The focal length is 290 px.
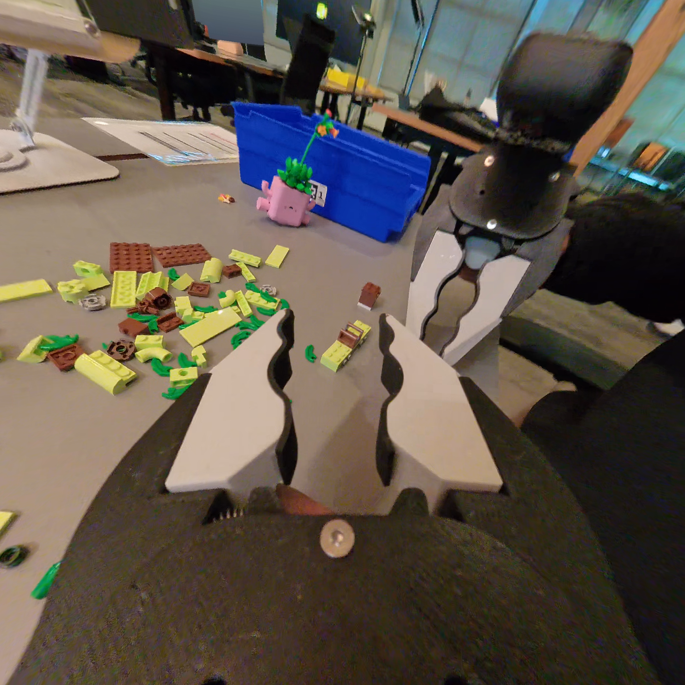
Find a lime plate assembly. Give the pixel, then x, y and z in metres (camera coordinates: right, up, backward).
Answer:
(346,344), at (0.004, -0.002, -0.250)

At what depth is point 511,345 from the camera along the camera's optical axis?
395mm

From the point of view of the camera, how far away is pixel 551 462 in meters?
0.204

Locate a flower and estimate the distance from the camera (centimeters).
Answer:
(287, 202), 38.0 centimeters

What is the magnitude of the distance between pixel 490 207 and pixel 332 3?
20.978 ft

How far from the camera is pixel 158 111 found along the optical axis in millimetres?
3008

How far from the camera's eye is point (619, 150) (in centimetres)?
443.7

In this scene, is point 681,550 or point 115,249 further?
point 115,249

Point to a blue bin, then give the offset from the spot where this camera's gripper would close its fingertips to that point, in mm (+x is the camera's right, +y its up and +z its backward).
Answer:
(352, 174), offset (14, 224, -254)

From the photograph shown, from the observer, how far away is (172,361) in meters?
0.206

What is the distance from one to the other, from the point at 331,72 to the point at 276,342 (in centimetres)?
449.7

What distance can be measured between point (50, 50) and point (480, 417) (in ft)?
1.551

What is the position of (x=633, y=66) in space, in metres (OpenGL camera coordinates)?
(1.802, 1.709, -1.778)

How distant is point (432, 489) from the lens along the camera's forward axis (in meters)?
0.065

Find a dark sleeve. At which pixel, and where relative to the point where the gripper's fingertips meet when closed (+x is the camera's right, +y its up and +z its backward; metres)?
[611,259], offset (0.237, 0.059, -0.100)

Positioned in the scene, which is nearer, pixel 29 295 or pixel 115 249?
pixel 29 295

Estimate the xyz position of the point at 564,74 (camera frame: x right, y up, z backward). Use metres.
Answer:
(0.087, 0.104, -0.112)

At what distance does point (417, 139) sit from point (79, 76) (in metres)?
4.242

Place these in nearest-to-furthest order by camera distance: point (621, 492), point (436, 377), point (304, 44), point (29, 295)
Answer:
point (436, 377) < point (621, 492) < point (29, 295) < point (304, 44)

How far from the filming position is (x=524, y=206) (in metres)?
0.187

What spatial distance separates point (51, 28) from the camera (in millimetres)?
253
